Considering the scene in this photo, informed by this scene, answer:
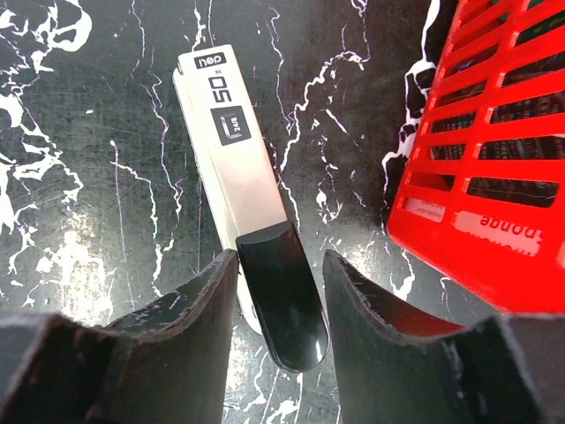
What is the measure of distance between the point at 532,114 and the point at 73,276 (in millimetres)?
215

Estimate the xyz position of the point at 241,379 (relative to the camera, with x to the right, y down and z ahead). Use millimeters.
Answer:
(-26, 97, 204)

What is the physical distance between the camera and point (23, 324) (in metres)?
0.034

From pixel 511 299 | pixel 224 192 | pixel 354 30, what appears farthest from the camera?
pixel 354 30

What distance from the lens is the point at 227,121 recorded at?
0.145 m

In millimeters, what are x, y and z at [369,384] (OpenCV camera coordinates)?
(18, 35, 72)

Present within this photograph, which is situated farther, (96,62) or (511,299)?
(96,62)

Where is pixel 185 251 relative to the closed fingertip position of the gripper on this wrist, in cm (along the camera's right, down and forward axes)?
(-5.2, 0.0, 3.8)

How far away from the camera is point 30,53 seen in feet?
0.522

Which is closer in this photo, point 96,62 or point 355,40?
point 96,62

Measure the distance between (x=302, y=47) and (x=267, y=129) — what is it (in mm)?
49

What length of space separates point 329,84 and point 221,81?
0.073 m

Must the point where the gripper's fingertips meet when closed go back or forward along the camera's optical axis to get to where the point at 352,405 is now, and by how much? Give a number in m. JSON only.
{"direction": "back", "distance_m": 0.060}

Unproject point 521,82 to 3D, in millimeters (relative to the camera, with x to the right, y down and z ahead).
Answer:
(90, -51, 130)

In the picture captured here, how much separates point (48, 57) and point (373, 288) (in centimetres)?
17.8

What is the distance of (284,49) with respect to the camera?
7.31 inches

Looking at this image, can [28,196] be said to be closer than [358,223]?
Yes

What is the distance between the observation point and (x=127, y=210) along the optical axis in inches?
6.99

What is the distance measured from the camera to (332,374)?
218 millimetres

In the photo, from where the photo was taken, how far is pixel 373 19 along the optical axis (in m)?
0.195

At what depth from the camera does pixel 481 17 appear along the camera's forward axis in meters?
0.168

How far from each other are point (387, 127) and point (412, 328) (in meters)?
0.160

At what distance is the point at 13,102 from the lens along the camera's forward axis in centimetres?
16.0

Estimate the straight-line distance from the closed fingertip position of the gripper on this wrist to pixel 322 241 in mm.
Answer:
60

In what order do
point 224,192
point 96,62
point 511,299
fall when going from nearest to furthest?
point 511,299, point 224,192, point 96,62

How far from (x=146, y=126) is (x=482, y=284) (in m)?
0.166

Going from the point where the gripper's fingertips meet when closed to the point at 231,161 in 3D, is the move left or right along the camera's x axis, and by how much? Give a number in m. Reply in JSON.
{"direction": "left", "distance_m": 0.021}
